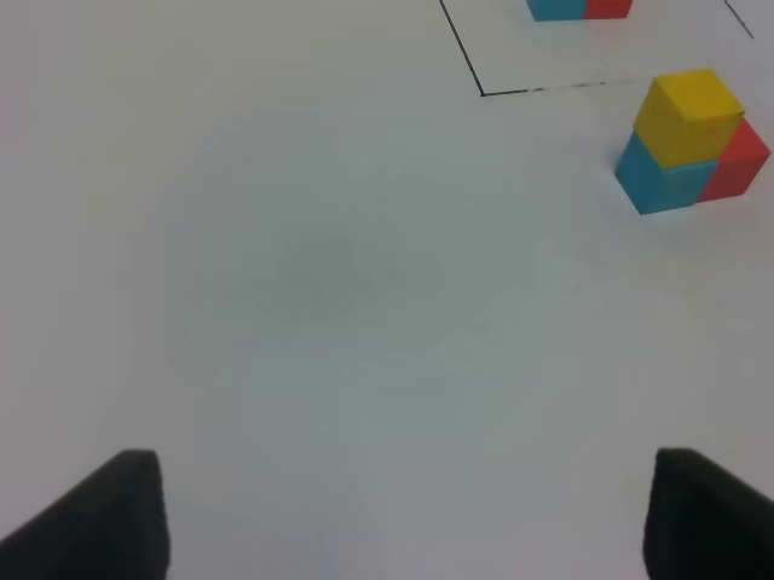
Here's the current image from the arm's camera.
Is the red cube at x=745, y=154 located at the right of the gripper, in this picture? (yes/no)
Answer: Yes
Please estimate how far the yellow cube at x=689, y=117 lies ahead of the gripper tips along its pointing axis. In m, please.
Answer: 0.312 m
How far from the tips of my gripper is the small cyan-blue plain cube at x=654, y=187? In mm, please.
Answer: 376 mm
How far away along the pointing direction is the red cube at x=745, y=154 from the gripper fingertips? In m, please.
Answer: 0.346 m
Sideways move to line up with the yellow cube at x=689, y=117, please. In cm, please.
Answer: 16.2 cm to the right
